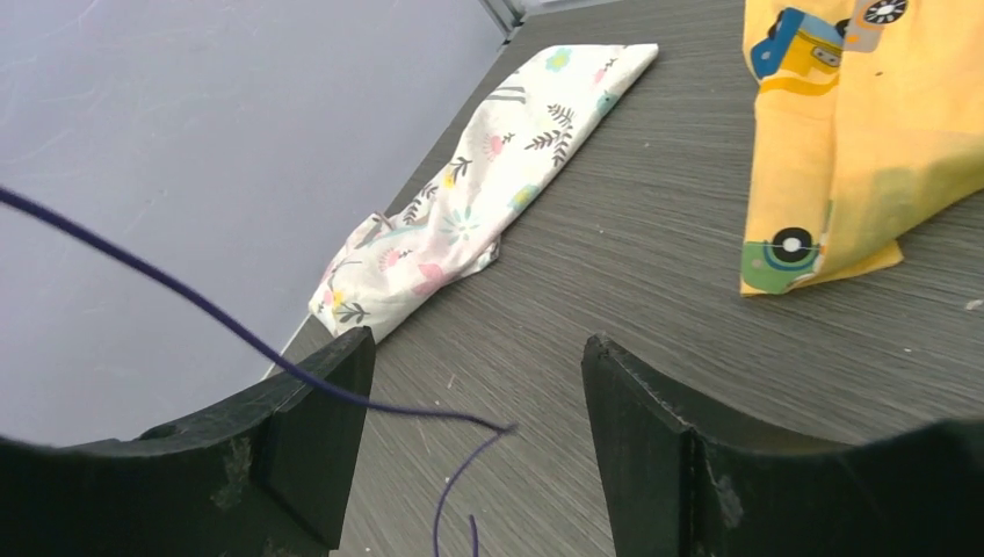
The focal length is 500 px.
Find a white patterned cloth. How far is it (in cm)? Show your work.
Location: (414, 250)
Endpoints: (334, 335), (623, 45)
Size in pixels = √((623 - 334)² + (335 - 45)²) = 409 px
Actual size ≈ 32.8 cm
Depth = focal length · actual size / size in pixels = 500 · 32.8 / 409 = 40.1 cm
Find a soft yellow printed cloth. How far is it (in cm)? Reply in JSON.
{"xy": [866, 66], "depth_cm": 25.6}
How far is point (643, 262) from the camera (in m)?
0.300
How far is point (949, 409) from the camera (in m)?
0.182
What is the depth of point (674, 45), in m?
0.384
